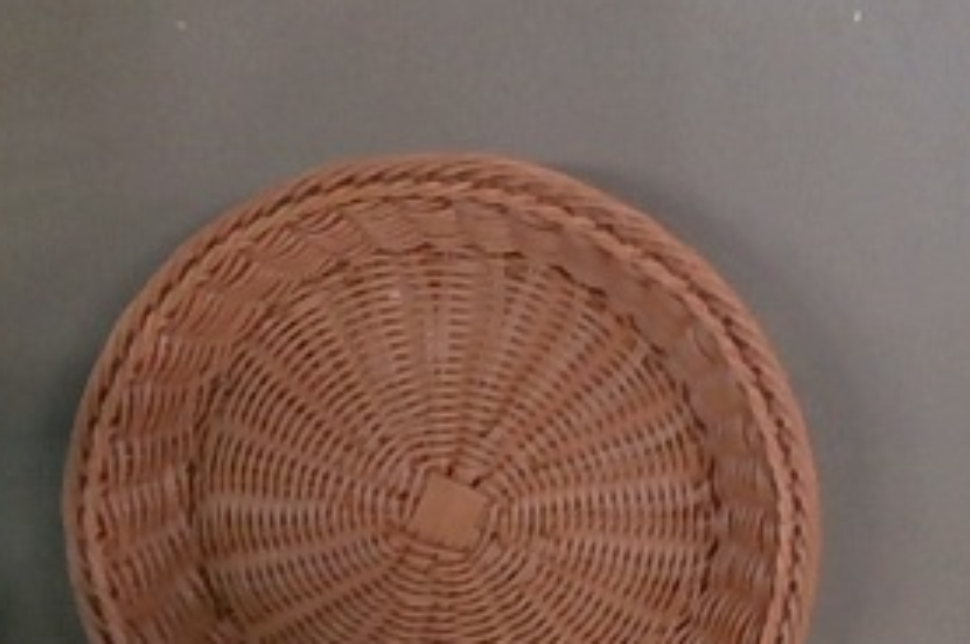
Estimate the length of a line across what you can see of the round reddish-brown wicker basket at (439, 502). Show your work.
Real size ≈ 28.8 cm
Edges: (68, 518), (814, 518)
Size in the image = 814 − 68 = 746 px
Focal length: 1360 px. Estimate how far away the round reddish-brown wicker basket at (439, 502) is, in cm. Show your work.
Distance = focal length × real size ÷ size in the image = 1360 × 28.8 ÷ 746 = 52.5 cm
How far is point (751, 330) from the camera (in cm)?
49.9
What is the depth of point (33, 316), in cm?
56.6
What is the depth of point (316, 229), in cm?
51.6
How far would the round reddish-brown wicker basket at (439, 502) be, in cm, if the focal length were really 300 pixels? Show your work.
Distance = focal length × real size ÷ size in the image = 300 × 28.8 ÷ 746 = 11.6 cm
